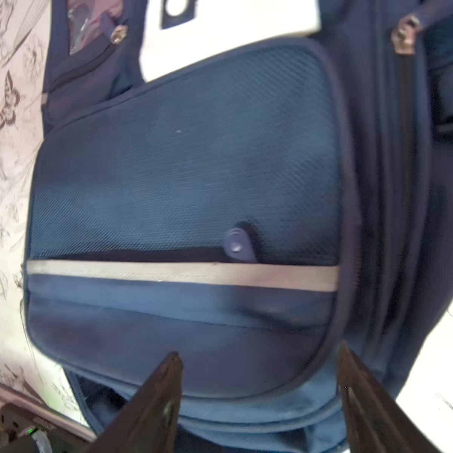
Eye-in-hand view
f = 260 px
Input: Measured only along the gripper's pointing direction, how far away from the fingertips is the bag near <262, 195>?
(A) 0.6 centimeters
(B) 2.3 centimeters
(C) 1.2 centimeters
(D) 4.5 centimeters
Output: D
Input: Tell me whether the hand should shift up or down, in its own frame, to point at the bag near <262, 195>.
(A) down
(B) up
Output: B
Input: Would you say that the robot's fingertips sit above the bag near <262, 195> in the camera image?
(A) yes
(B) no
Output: B
